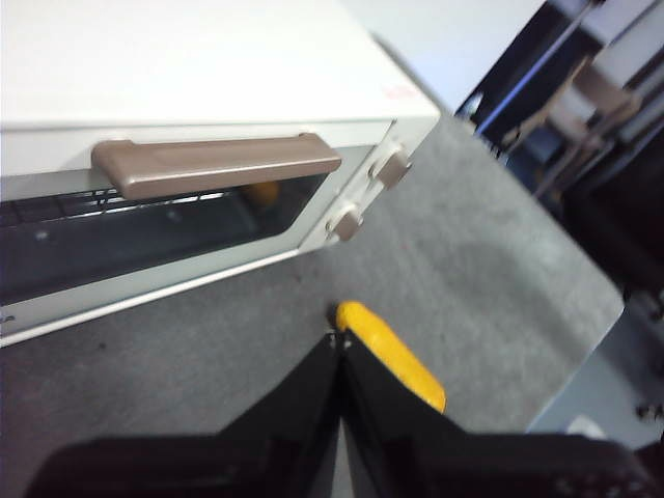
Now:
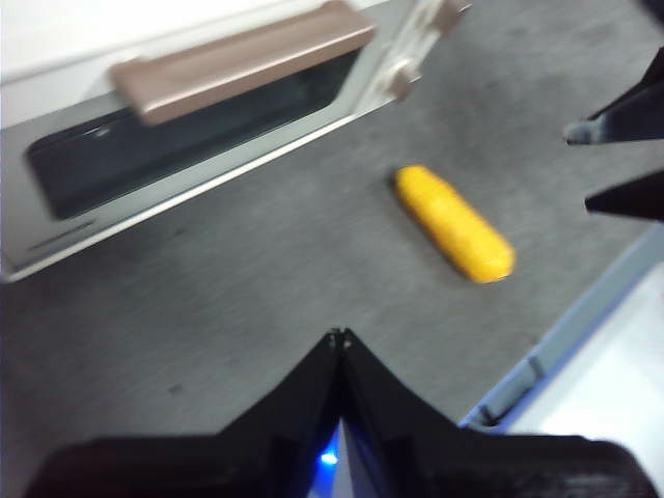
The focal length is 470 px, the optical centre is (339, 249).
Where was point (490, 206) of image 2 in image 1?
[423, 350]
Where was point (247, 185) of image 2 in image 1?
[186, 304]
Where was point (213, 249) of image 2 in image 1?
[138, 368]
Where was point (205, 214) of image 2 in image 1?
[136, 329]
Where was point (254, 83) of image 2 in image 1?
[233, 182]
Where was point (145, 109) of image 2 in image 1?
[128, 181]
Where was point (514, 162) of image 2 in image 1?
[442, 311]
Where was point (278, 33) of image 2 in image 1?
[259, 146]
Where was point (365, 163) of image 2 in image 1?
[307, 296]
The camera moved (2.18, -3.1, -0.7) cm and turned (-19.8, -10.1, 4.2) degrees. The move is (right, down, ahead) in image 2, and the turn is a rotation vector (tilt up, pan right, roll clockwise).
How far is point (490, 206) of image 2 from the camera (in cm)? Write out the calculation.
Match in image 1: (423, 350)
Lens distortion: small
Without the rotation = (423, 350) rotated by (19.8, 10.1, -4.2) degrees = (513, 176)
Disparity in y = 176 − 206 = -30 px
Pixels from centre = 176 − 249 = -73 px
Depth = (focal length × move down − pixels from centre × move ahead) / disparity = (470 × (-3.1) − (-73) × (-0.7)) / (-30) = (-1457 − 51.1) / (-30) = -1508.1 / (-30) = 50.3 cm
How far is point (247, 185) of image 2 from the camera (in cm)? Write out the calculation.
Match in image 1: (186, 304)
Lens distortion: small
Without the rotation = (186, 304) rotated by (19.8, 10.1, -4.2) degrees = (271, 148)
Disparity in y = 148 − 185 = -37 px
Pixels from centre = 148 − 249 = -101 px
Depth = (focal length × move down − pixels from centre × move ahead) / disparity = (470 × (-3.1) − (-101) × (-0.7)) / (-37) = (-1457 − 70.7) / (-37) = -1527.7 / (-37) = 41.3 cm
